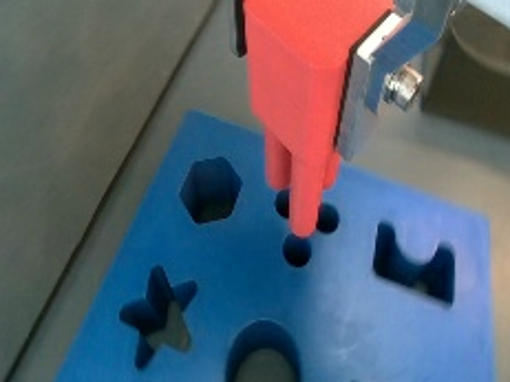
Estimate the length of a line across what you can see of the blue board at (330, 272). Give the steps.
True size ≈ 23.7 cm
Edge pixels: (109, 272), (489, 272)
Size in pixels = 489 - 109 = 380 px
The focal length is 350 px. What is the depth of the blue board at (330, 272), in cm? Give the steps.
Distance from the camera = focal length × true size / size in pixels = 350 × 23.7 / 380 = 21.8 cm
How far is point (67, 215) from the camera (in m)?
0.26
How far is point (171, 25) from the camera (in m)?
0.36
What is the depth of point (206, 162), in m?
0.25
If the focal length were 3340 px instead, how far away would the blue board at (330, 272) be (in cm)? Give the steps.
Distance from the camera = focal length × true size / size in pixels = 3340 × 23.7 / 380 = 208.3 cm
